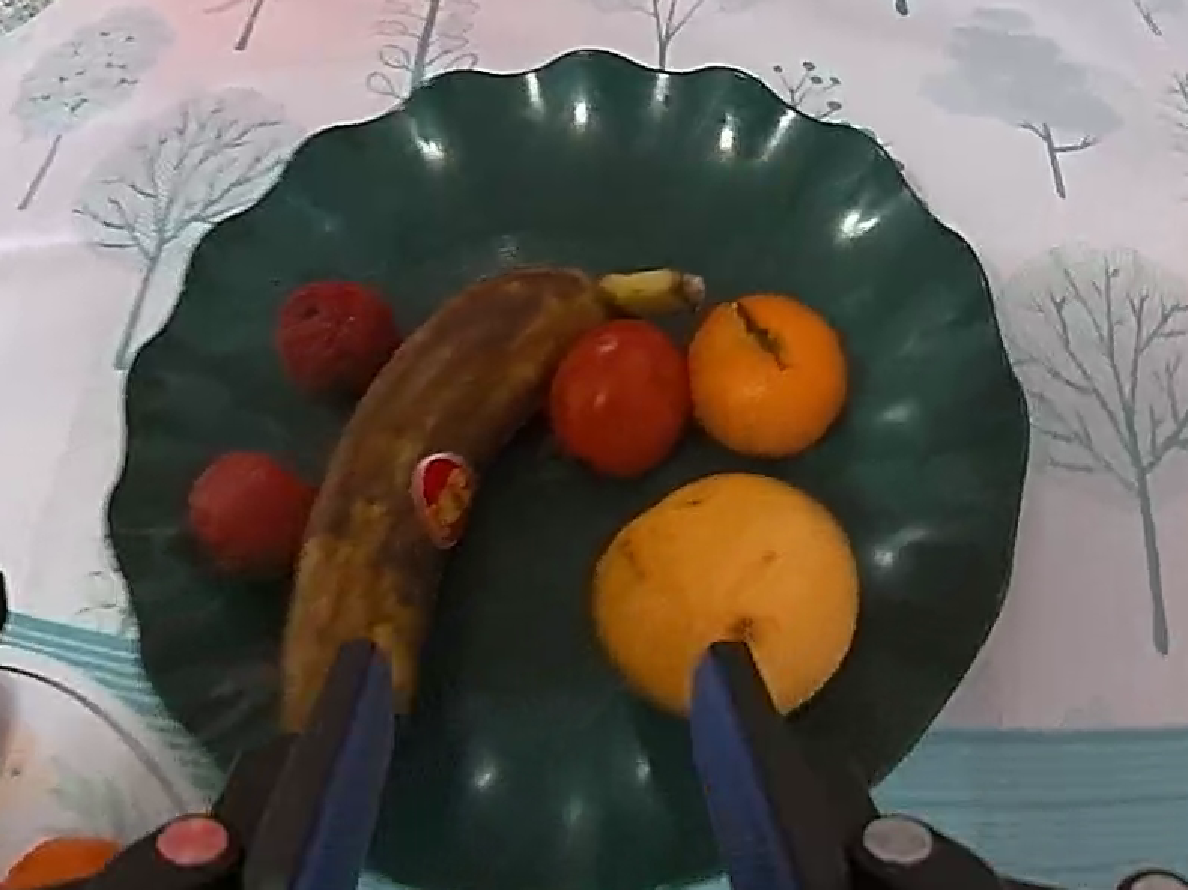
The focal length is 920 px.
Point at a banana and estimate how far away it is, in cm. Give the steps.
Location: (465, 378)
Opposite edges: (282, 692), (585, 274)
Size in the image = sqrt((585 - 282)^2 + (692 - 274)^2) = 516 px
Physical size ≈ 12.6 cm
Distance from the camera = focal length * physical size / size in the image = 920 * 12.6 / 516 = 22.5 cm
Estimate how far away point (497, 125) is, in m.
0.28
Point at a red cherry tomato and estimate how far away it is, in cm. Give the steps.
Location: (615, 405)
Opposite edges: (580, 460), (664, 334)
Size in the image = sqrt((664 - 580)^2 + (460 - 334)^2) = 151 px
Physical size ≈ 3.6 cm
Distance from the camera = focal length * physical size / size in the image = 920 * 3.6 / 151 = 21.9 cm
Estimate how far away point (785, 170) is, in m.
0.25
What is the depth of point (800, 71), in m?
0.29
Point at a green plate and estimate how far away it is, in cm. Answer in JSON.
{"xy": [540, 785], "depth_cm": 20.0}
